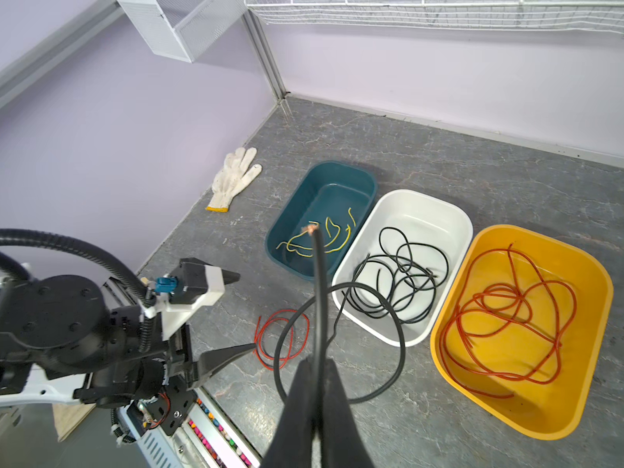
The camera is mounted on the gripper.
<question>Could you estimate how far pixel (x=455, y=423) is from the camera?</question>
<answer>37.3 cm</answer>
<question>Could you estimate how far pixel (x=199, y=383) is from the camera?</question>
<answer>31.3 cm</answer>
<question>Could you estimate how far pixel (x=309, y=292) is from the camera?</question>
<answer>52.3 cm</answer>
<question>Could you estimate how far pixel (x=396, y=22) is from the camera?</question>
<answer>40.5 cm</answer>
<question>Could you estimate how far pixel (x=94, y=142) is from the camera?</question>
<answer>55.7 cm</answer>
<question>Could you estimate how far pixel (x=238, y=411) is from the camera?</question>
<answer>46.5 cm</answer>
